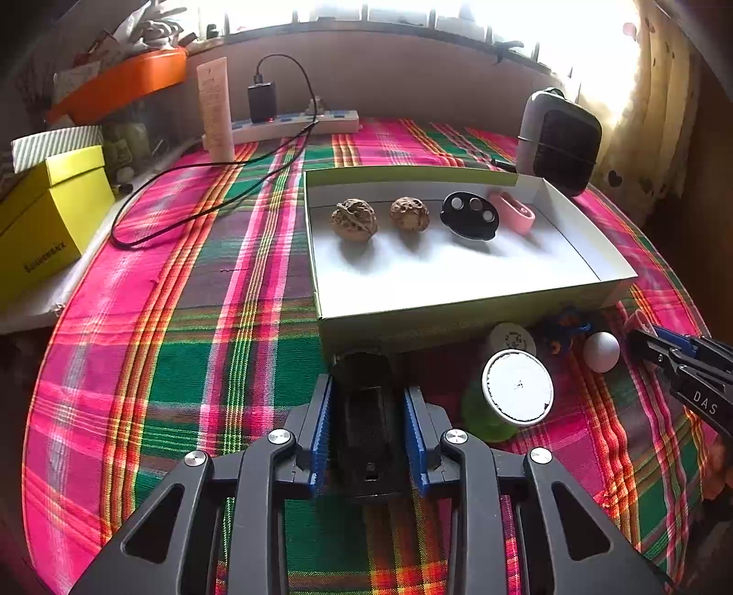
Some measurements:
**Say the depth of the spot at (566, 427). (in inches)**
Estimated at 4.5 inches.

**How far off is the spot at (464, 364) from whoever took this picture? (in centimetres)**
It's about 13.9 centimetres away.

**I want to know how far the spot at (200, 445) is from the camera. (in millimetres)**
Maybe 105 millimetres.

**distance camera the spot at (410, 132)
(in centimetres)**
Estimated at 39.7 centimetres.

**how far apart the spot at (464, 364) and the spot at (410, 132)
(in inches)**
About 16.3 inches apart.

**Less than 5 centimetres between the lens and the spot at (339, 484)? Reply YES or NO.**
NO

